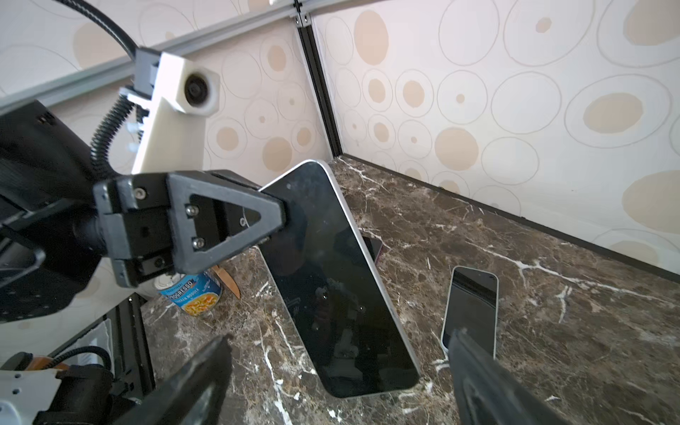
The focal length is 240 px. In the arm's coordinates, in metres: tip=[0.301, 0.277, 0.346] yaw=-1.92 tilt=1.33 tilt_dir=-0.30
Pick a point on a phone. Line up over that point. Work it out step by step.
Phone: at (317, 259)
Spot straight below the gripper: below the picture
Error right in the picture ≈ -0.018 m
Error up in the picture ≈ 0.062 m
Picture right, in the arm's axes = (cos(yaw), sin(yaw)) = (cos(-1.92), sin(-1.92)) = (-0.342, -0.940)
Picture up, in the arm's axes = (-sin(yaw), cos(yaw)) = (0.940, -0.342)
Move = error right * picture right + error up * picture up = -0.018 * (-0.342, -0.940) + 0.062 * (0.940, -0.342) = (0.064, -0.004) m
Goal = tip + move = (0.301, 0.277) + (0.064, -0.004) = (0.365, 0.273) m
Length of the move = sqrt(0.064^2 + (-0.004)^2) = 0.064 m
Lined up to begin with (within 0.02 m)? 0.064 >= 0.02, so no
